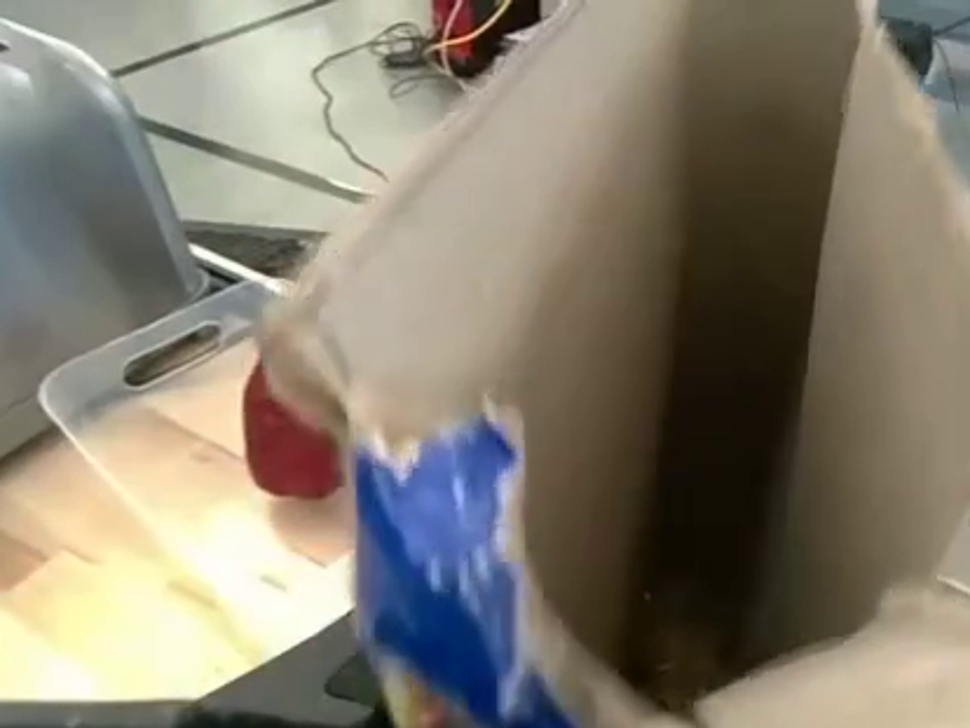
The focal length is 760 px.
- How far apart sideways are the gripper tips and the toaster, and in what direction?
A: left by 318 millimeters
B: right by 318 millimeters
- A: left by 318 millimeters
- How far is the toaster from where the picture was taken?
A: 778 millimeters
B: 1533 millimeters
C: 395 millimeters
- C: 395 millimeters
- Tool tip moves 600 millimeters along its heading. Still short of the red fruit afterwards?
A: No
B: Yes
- A: No
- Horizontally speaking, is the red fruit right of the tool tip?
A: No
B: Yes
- A: No
